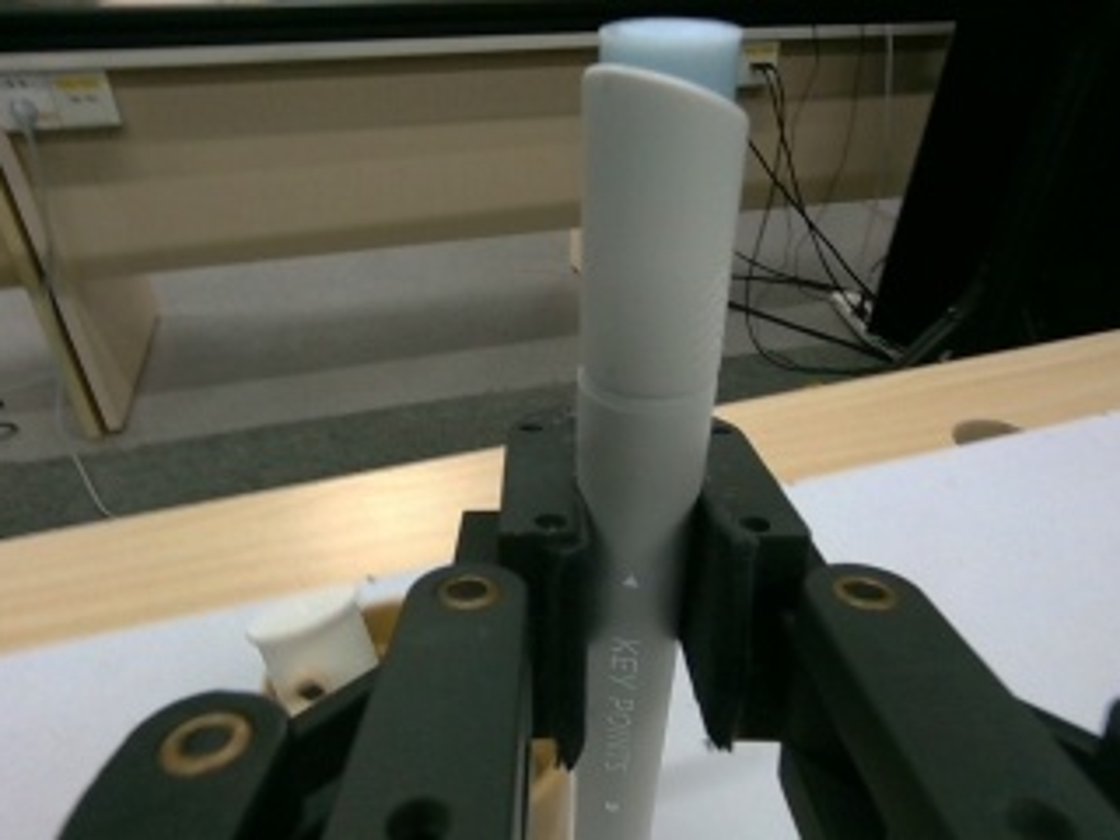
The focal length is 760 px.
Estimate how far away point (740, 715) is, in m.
0.08
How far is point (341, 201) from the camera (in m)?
1.43
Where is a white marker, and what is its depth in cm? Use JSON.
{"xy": [663, 113], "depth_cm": 6.5}
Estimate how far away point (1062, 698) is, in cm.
27.0
